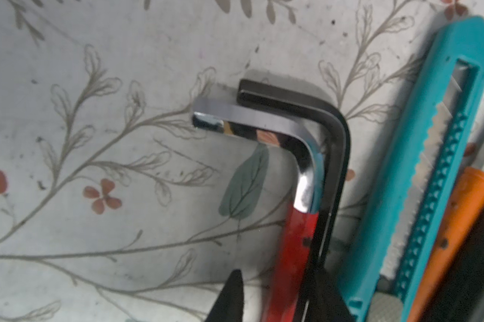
Q: After spinning the image half a turn, is the black hex key at (340, 156) on the left-hand side?
A: yes
Q: Is the horizontal gap from the black hex key at (340, 156) to the left edge bigger than half the image width?
A: yes
